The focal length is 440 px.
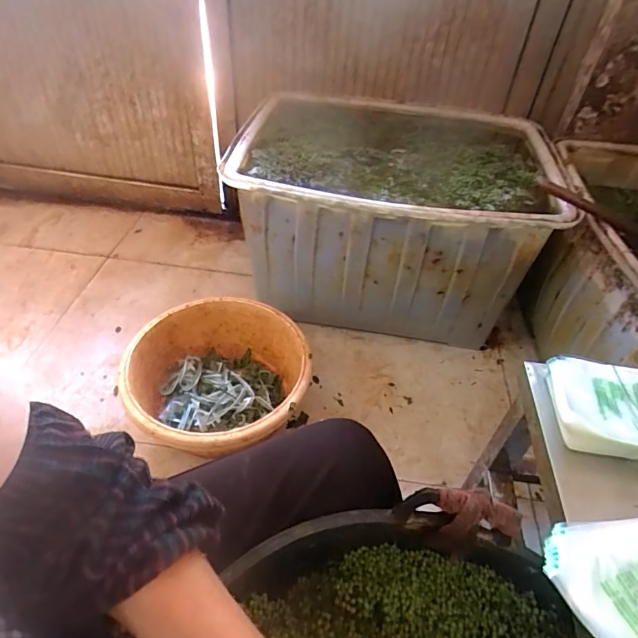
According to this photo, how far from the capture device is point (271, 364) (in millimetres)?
1127

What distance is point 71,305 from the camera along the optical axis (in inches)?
51.49

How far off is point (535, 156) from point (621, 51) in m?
0.356

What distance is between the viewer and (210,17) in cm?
133.4

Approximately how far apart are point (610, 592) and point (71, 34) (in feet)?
5.950

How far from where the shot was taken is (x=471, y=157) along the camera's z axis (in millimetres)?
1076

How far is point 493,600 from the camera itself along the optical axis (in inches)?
18.37

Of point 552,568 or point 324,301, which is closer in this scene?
point 552,568

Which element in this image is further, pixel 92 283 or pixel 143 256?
pixel 143 256

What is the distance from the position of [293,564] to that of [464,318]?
83.8cm

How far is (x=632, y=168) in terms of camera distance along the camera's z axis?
4.351 feet

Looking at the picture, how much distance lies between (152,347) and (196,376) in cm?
12.5

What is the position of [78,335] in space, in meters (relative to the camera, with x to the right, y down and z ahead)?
(-0.670, 0.047, 1.229)

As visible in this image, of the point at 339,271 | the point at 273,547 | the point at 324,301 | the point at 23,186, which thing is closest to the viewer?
the point at 273,547

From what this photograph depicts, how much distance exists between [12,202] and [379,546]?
1.901 meters

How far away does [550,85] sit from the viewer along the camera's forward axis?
133.9 centimetres

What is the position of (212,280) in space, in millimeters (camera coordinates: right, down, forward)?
(-343, -123, 1423)

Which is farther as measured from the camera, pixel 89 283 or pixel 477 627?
pixel 89 283

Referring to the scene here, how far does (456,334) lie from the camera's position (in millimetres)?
1221

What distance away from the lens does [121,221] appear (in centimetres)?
167.7

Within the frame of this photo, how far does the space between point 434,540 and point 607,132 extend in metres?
1.310

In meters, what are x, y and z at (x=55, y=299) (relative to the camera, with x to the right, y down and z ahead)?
(-0.789, -0.059, 1.318)

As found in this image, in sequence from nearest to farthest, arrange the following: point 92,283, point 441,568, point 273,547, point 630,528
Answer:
point 273,547 → point 630,528 → point 441,568 → point 92,283
